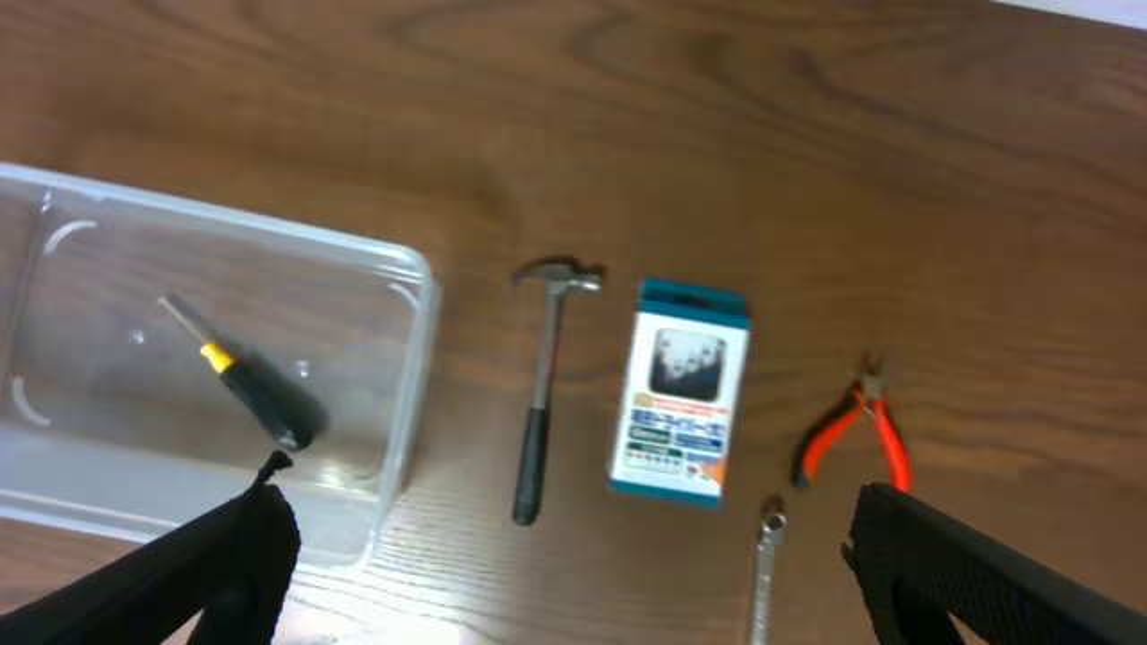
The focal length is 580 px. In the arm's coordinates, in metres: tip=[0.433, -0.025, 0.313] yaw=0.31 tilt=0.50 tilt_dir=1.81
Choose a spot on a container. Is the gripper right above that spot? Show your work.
Container: pixel (133, 445)
Spot straight below the gripper: (553, 399)
Error right in the image ≈ -0.297 m
Error up in the image ≈ -0.036 m
Image right, in the arm's axes = (cos(yaw), sin(yaw)) = (cos(0.31), sin(0.31)) = (0.952, 0.305)
Image up, in the arm's axes = (-sin(yaw), cos(yaw)) = (-0.305, 0.952)
Move = error right × image right + error up × image up = -0.297 × (0.952, 0.305) + (-0.036) × (-0.305, 0.952) = (-0.272, -0.125) m
Target = tip + move = (0.433, -0.025) + (-0.272, -0.125) = (0.161, -0.150) m
Distance to move = √((-0.272)² + (-0.125)²) = 0.299 m
Lined up (within 0.02 m)? 0.299 ≥ 0.02, so no
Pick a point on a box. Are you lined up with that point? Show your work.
Box: pixel (690, 330)
Spot straight below the gripper: (553, 399)
Error right in the image ≈ 0.093 m
Error up in the image ≈ 0.049 m
Image right, in the arm's axes = (cos(yaw), sin(yaw)) = (cos(0.31), sin(0.31)) = (0.952, 0.305)
Image up, in the arm's axes = (-sin(yaw), cos(yaw)) = (-0.305, 0.952)
Move = error right × image right + error up × image up = 0.093 × (0.952, 0.305) + 0.049 × (-0.305, 0.952) = (0.074, 0.075) m
Target = tip + move = (0.433, -0.025) + (0.074, 0.075) = (0.507, 0.050) m
Distance to move = √(0.074² + 0.075²) = 0.105 m
Lined up (within 0.02 m)? 0.105 ≥ 0.02, so no
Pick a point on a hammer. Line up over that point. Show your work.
Hammer: pixel (567, 276)
Spot straight below the gripper: (553, 399)
Error right in the image ≈ 0.008 m
Error up in the image ≈ 0.085 m
Image right, in the arm's axes = (cos(yaw), sin(yaw)) = (cos(0.31), sin(0.31)) = (0.952, 0.305)
Image up, in the arm's axes = (-sin(yaw), cos(yaw)) = (-0.305, 0.952)
Move = error right × image right + error up × image up = 0.008 × (0.952, 0.305) + 0.085 × (-0.305, 0.952) = (-0.018, 0.083) m
Target = tip + move = (0.433, -0.025) + (-0.018, 0.083) = (0.415, 0.058) m
Distance to move = √((-0.018)² + 0.083²) = 0.085 m
Already lined up (within 0.02 m)? 0.085 ≥ 0.02, so no
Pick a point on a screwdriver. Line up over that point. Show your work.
Screwdriver: pixel (273, 396)
Spot straight below the gripper: (553, 399)
Error right in the image ≈ -0.193 m
Error up in the image ≈ 0.001 m
Image right, in the arm's axes = (cos(yaw), sin(yaw)) = (cos(0.31), sin(0.31)) = (0.952, 0.305)
Image up, in the arm's axes = (-sin(yaw), cos(yaw)) = (-0.305, 0.952)
Move = error right × image right + error up × image up = -0.193 × (0.952, 0.305) + 0.001 × (-0.305, 0.952) = (-0.184, -0.058) m
Target = tip + move = (0.433, -0.025) + (-0.184, -0.058) = (0.249, -0.083) m
Distance to move = √((-0.184)² + (-0.058)²) = 0.193 m
Already lined up (within 0.02 m)? 0.193 ≥ 0.02, so no
